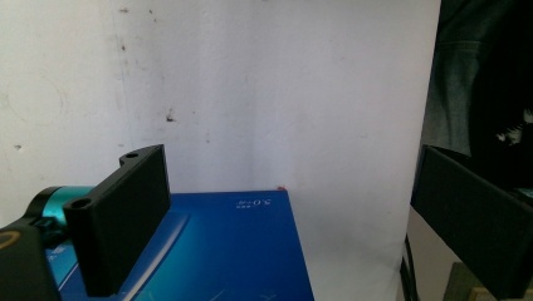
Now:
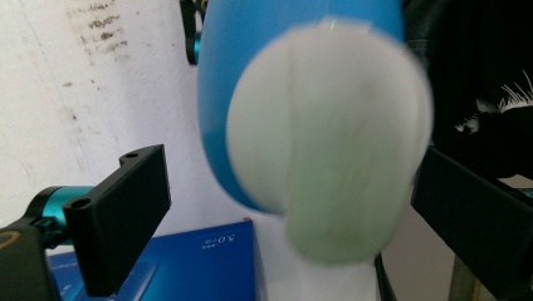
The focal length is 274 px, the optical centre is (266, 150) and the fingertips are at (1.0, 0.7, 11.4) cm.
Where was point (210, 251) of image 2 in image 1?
[245, 211]
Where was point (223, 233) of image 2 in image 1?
[258, 197]
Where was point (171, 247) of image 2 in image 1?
[202, 203]
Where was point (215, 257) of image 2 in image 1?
[250, 218]
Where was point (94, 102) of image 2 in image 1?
[148, 34]
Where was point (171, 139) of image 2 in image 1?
[220, 88]
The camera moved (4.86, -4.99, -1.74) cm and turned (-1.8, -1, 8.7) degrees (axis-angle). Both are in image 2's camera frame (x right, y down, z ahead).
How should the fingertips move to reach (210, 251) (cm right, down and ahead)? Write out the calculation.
In image 1: (245, 211)
Lens distortion: small
Without the rotation = (245, 211) rotated by (1.8, 1, -8.7) degrees = (259, 204)
Shift in x = 259 − 210 = 49 px
Pixels from centre = 259 − 266 = -7 px
Depth = (focal length × move right − pixels from centre × move ahead) ÷ shift = (274 × 4.86 − (-7) × (-1.74)) ÷ 49 = (1331.64 − 12.18) ÷ 49 = 1319.46 ÷ 49 = 26.9 cm
Right of the camera = (x − centre x) × depth ÷ focal length = (210 − 266) × 26.9 ÷ 274 = -5.5 cm
Down from the camera = (y − centre y) × depth ÷ focal length = (251 − 150) × 26.9 ÷ 274 = 9.9 cm
From the fingertips = (right, down, depth) − fingertips = (-5.5, 9.9, 26.9) − (1.0, 0.7, 11.4) = (-6.5, 9.2, 15.5) cm
Between the fingers? no
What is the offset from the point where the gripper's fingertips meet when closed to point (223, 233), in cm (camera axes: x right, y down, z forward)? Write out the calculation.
In image 1: (258, 197)
Lens distortion: small
Without the rotation = (258, 197) rotated by (1.8, 1, -8.7) degrees = (269, 189)
Shift in x = 269 − 223 = 46 px
Pixels from centre = 269 − 266 = 3 px
Depth = (focal length × move right − pixels from centre × move ahead) ÷ shift = (274 × 4.86 − 3 × (-1.74)) ÷ 46 = (1331.64 − (-5.22)) ÷ 46 = 1336.86 ÷ 46 = 29.1 cm
Right of the camera = (x − centre x) × depth ÷ focal length = (223 − 266) × 29.1 ÷ 274 = -4.6 cm
Down from the camera = (y − centre y) × depth ÷ focal length = (233 − 150) × 29.1 ÷ 274 = 8.8 cm
From the fingertips = (right, down, depth) − fingertips = (-4.6, 8.8, 29.1) − (1.0, 0.7, 11.4) = (-5.6, 8.1, 17.7) cm
Between the fingers? no
